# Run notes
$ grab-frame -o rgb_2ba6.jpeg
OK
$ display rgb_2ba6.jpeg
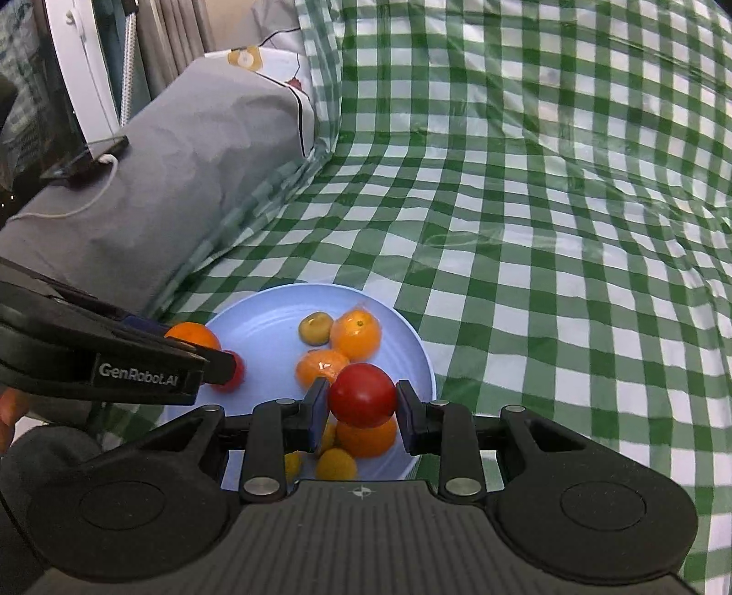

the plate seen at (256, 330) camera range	279 millimeters
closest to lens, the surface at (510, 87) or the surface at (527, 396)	the surface at (527, 396)
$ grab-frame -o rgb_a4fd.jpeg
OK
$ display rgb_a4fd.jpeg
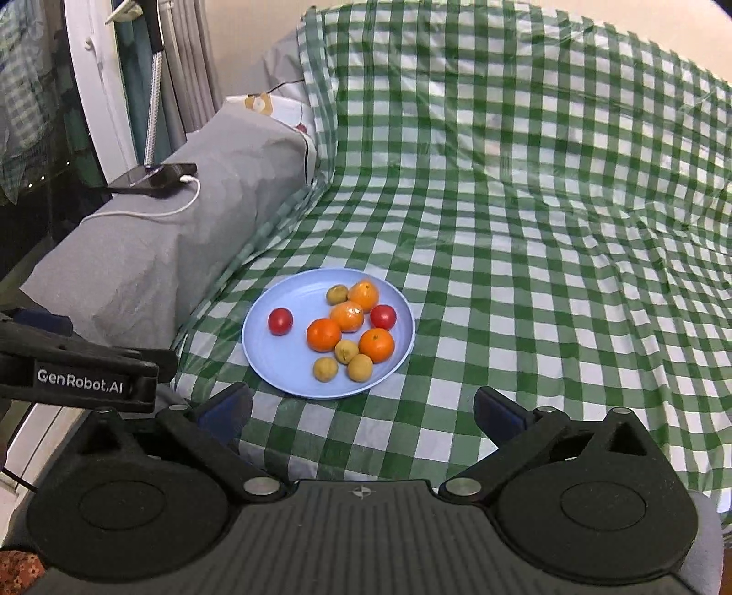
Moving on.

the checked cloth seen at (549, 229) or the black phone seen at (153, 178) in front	the black phone
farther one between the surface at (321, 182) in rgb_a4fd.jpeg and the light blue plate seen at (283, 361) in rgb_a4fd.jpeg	the surface at (321, 182) in rgb_a4fd.jpeg
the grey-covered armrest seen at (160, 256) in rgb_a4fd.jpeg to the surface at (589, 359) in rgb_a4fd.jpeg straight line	530 millimeters
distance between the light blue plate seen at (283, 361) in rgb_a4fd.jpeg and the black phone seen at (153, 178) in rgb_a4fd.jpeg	313 millimeters
